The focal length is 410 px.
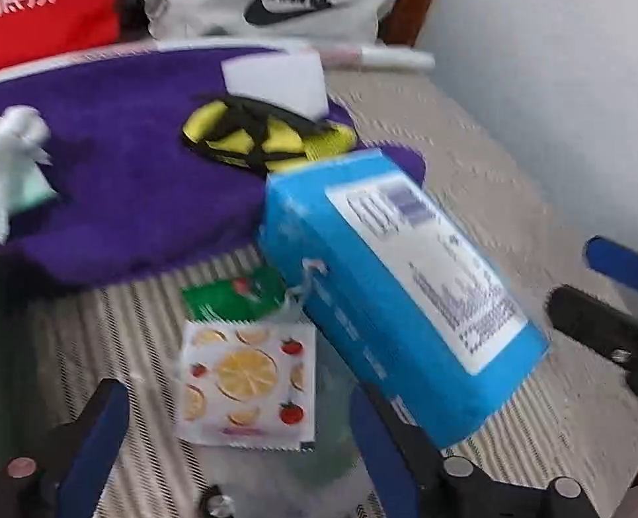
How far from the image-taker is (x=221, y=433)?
6.51 inches

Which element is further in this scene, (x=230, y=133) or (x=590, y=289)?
(x=590, y=289)

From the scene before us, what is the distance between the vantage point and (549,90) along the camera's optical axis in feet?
1.625

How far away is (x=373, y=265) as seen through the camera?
0.185 metres

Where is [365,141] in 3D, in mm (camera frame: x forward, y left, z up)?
(366, -45, 109)

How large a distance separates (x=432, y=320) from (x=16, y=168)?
23.7 cm

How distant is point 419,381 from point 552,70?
547 mm

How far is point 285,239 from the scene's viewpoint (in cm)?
21.4

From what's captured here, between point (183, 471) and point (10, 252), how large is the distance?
132mm

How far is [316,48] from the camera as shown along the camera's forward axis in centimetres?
41.7

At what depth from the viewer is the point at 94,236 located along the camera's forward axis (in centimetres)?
17.7

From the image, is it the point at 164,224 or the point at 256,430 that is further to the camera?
the point at 164,224

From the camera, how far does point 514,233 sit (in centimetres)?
35.3

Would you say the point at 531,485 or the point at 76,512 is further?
the point at 531,485

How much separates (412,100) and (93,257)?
0.414 m

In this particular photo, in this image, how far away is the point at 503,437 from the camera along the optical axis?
0.709 feet

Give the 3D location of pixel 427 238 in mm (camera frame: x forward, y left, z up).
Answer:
(207, -57, 11)
